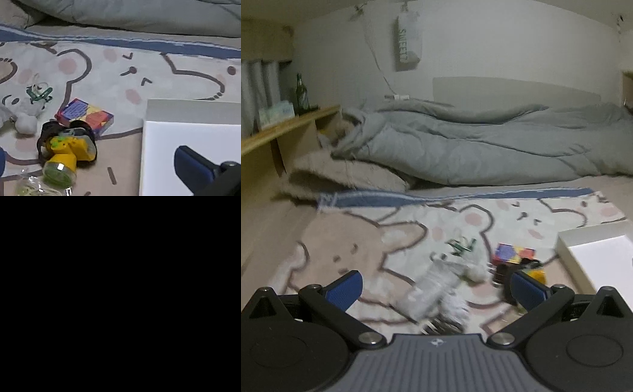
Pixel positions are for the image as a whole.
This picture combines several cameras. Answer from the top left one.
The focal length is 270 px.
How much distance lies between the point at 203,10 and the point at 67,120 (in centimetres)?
54.4

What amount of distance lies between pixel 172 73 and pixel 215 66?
118 mm

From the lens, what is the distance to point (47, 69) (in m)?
0.601

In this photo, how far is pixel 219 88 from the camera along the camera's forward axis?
1.885 ft

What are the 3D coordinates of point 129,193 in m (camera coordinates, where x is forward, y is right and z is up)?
(0.377, 0.015, -0.141)

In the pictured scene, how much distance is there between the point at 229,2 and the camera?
750 mm

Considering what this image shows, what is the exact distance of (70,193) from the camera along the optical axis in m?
0.372

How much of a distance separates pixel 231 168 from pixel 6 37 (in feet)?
2.390

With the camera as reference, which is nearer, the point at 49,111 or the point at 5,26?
the point at 49,111

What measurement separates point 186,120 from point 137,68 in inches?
7.01

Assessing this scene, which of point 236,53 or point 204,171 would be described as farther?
point 236,53

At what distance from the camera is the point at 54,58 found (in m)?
0.621

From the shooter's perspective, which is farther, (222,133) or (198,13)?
(198,13)

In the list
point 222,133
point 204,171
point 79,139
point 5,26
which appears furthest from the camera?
point 5,26

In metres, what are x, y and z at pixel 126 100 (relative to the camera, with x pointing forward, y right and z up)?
(0.542, 0.012, -0.005)

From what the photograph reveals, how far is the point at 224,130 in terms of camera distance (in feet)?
1.561

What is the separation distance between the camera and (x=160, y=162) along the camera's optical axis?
423 mm

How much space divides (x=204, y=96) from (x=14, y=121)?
394 mm

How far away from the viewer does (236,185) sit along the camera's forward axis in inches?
3.07

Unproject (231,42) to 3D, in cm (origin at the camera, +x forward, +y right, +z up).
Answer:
(74.9, 34.2, 16.3)

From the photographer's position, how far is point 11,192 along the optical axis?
35.7cm

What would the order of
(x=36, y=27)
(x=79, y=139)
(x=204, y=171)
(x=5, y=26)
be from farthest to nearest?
(x=36, y=27) > (x=5, y=26) > (x=79, y=139) > (x=204, y=171)

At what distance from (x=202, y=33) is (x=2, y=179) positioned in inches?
26.46
